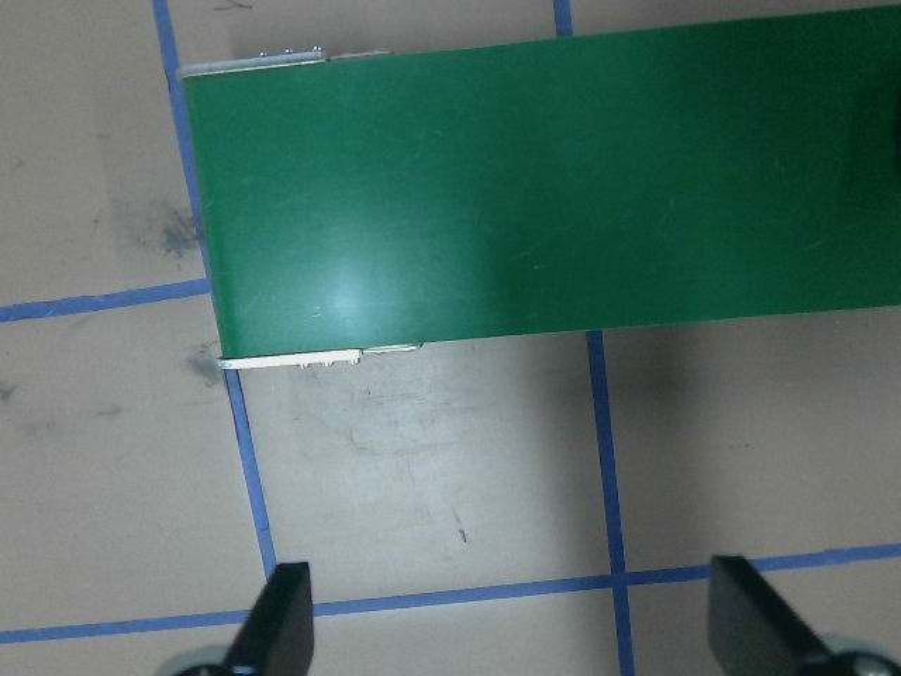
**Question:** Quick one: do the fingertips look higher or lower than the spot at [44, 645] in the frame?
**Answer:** Higher

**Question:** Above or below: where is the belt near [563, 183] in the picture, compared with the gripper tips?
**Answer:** Above

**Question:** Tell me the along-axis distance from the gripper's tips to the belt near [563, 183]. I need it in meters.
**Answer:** 0.196 meters

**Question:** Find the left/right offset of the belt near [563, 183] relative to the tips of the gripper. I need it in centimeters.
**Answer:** Right 4.5 centimeters

